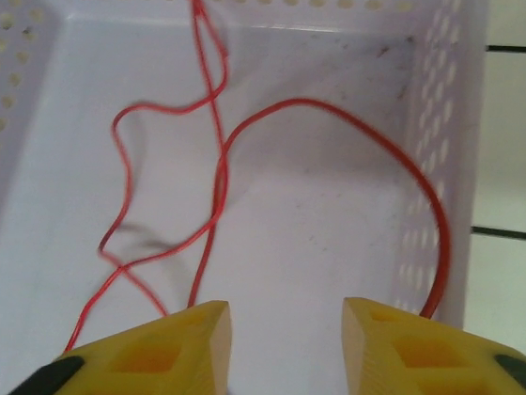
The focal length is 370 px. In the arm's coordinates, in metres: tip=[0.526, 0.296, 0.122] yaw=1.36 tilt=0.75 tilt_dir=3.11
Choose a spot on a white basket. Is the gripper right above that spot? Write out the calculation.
White basket: at (376, 32)
Going straight down, the gripper lands at: (319, 302)
Error right in the image ~ 0.040 m
Error up in the image ~ 0.139 m
Image right, in the arm's axes = (cos(yaw), sin(yaw)) = (cos(1.36), sin(1.36)) = (0.209, 0.978)
Image up, in the arm's axes = (-sin(yaw), cos(yaw)) = (-0.978, 0.209)
Move = error right * image right + error up * image up = 0.040 * (0.209, 0.978) + 0.139 * (-0.978, 0.209) = (-0.128, 0.068) m
New position = tip + move = (0.526, 0.296) + (-0.128, 0.068) = (0.398, 0.364) m
Length of the move = sqrt((-0.128)**2 + 0.068**2) = 0.145 m
Lined up (within 0.02 m)? 0.145 >= 0.02, so no
